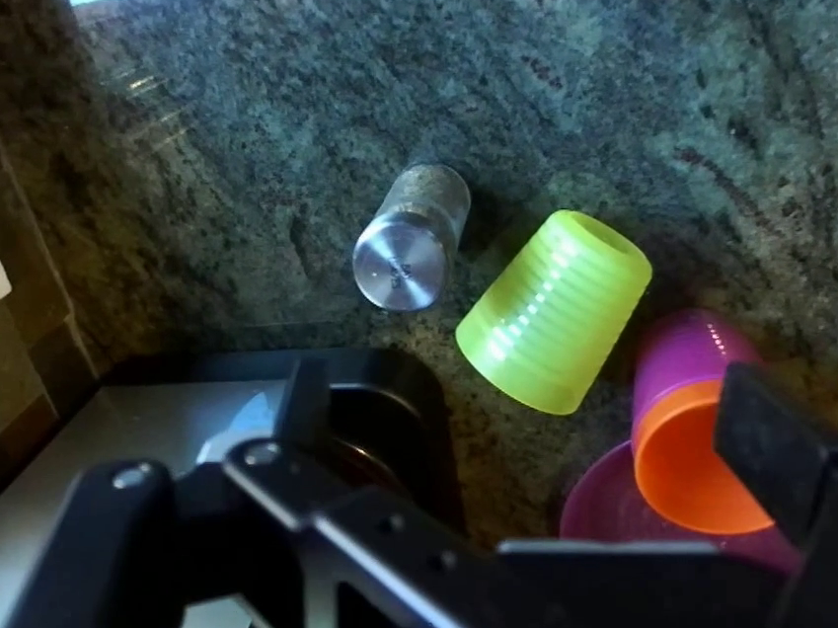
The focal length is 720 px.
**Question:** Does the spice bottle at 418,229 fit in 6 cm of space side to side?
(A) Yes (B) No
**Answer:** (A) Yes

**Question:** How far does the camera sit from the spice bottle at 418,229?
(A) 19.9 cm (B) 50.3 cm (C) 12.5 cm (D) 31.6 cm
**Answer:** (D) 31.6 cm

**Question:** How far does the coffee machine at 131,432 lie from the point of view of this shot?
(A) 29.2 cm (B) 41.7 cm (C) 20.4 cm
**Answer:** (B) 41.7 cm

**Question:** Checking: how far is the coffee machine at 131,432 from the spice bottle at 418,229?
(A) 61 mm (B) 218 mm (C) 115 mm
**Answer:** (B) 218 mm

